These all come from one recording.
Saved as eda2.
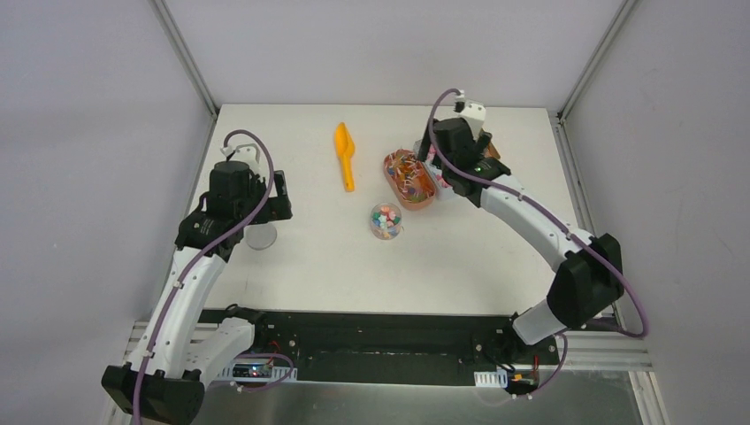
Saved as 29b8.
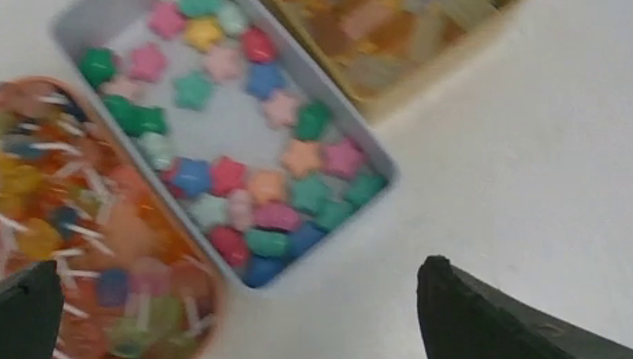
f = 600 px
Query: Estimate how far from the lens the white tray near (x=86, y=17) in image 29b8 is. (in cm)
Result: Roughly 32.5 cm from the viewpoint.
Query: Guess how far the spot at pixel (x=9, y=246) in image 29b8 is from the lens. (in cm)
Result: 30.0 cm from the camera.
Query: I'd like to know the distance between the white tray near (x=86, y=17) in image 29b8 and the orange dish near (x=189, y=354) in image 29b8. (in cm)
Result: Close to 19.3 cm.
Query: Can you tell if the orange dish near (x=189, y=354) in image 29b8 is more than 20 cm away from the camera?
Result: yes
